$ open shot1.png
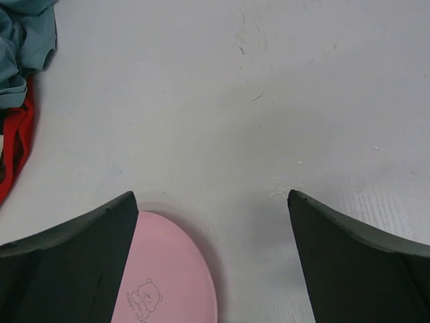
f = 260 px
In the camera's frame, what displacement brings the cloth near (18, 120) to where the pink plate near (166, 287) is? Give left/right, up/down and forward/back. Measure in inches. 10.5 inches right, 8.3 inches down, 5.0 inches back
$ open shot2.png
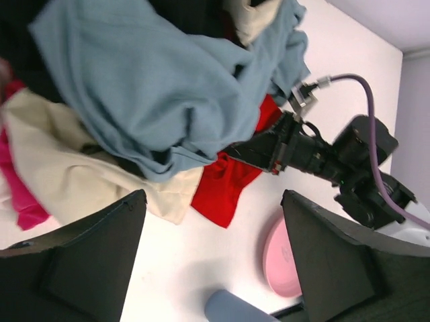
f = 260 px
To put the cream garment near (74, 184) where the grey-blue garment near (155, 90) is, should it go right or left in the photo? right
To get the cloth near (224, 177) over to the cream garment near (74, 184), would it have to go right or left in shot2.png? left
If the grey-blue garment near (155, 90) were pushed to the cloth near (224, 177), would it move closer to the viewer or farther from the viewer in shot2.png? farther
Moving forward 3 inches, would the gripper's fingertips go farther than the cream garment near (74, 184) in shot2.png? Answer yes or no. yes
